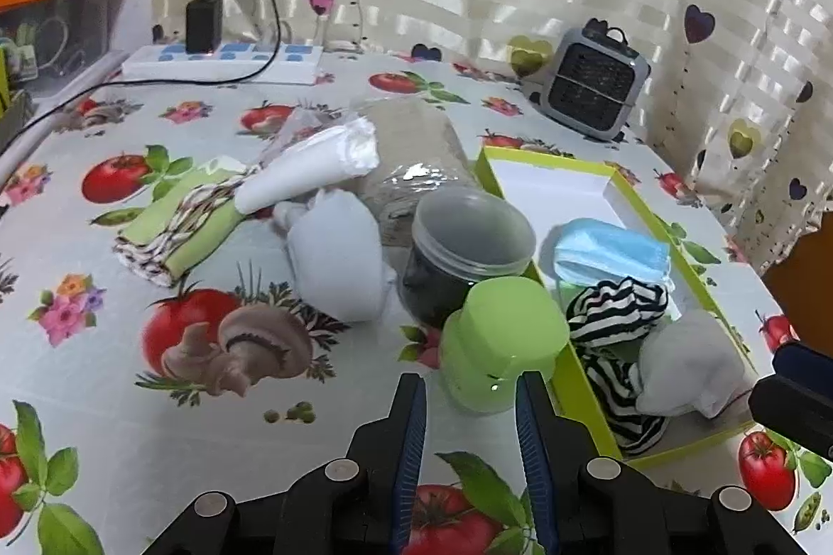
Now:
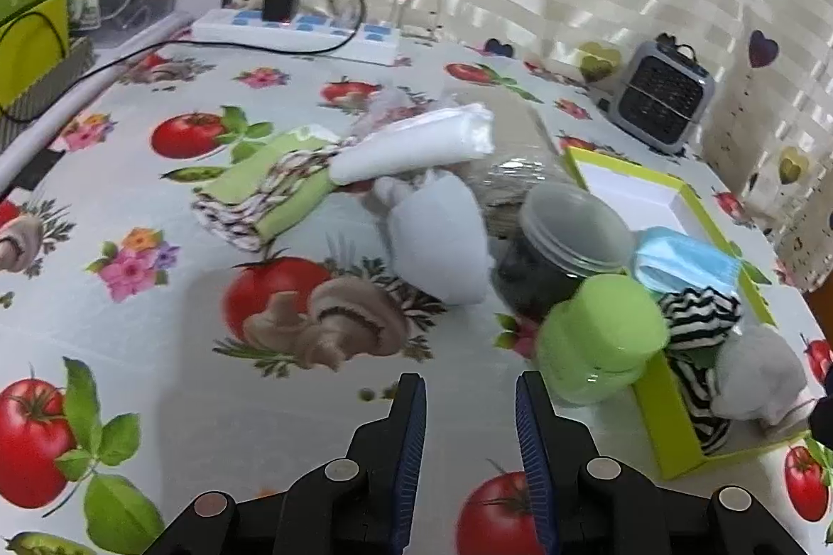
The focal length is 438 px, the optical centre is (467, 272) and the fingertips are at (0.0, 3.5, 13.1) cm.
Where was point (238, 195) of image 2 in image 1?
[147, 236]
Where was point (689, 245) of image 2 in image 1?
[613, 234]
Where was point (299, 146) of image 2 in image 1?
[205, 180]
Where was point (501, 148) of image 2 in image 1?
[390, 160]
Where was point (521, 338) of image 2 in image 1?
[427, 349]
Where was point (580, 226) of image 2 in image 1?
[474, 230]
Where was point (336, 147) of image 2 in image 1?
[241, 177]
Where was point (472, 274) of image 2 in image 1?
[366, 290]
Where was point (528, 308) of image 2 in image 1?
[433, 317]
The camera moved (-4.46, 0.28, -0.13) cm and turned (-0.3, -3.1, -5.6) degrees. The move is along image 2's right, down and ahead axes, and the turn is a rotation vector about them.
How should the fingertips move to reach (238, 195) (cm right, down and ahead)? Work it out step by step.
Match in image 1: (147, 236)
Lens distortion: too large to triangulate
Depth by eye ≈ 21.8 cm
Right of the camera ≈ -12.8 cm
Down from the camera ≈ -4.3 cm
Offset = (right, down, depth) - fingertips = (-12.8, -4.3, 21.8) - (0.0, 3.5, 13.1) = (-12.8, -7.8, 8.7) cm
If I closed now, would that point be between the fingertips? no
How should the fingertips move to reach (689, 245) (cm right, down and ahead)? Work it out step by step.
Match in image 1: (613, 234)
Lens distortion: too large to triangulate
Depth by eye ≈ 30.8 cm
Right of the camera ≈ 17.2 cm
Down from the camera ≈ -2.1 cm
Offset = (right, down, depth) - fingertips = (17.2, -2.1, 30.8) - (0.0, 3.5, 13.1) = (17.2, -5.6, 17.7) cm
If I closed now, would that point be between the fingertips? no
